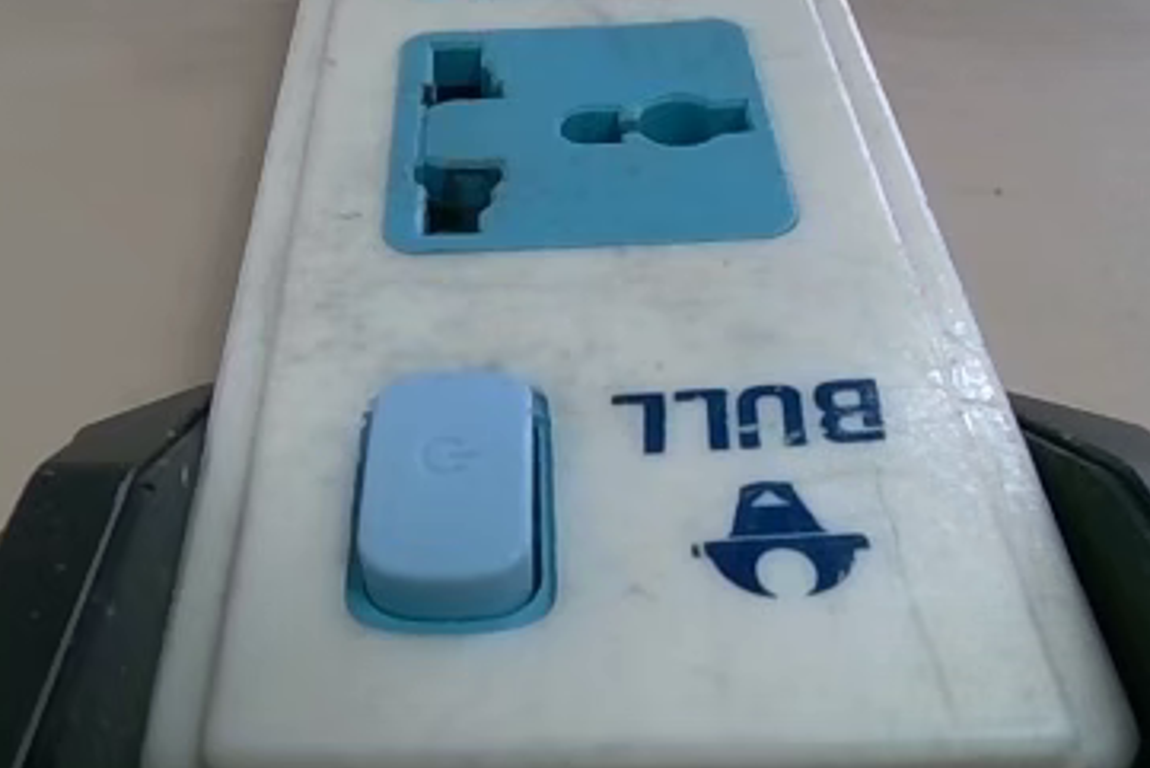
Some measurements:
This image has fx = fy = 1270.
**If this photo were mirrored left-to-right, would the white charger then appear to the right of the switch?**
No.

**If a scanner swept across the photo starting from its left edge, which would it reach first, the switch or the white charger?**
The switch.

